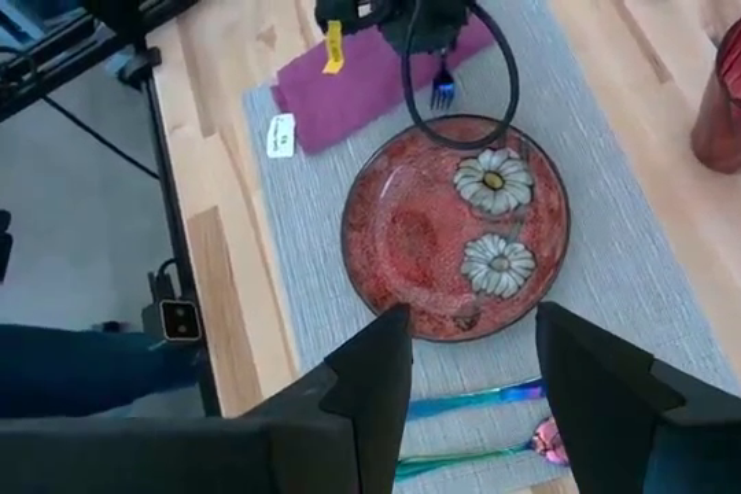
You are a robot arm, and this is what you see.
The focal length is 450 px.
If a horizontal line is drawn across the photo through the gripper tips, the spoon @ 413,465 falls below it.
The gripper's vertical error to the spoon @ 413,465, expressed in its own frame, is 26.3 cm down.
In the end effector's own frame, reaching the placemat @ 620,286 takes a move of 14.8 cm right, 10.8 cm down and 25.0 cm forward.
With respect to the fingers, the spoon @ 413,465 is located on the left.
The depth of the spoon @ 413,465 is 39.4 cm.
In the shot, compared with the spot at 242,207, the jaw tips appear lower.
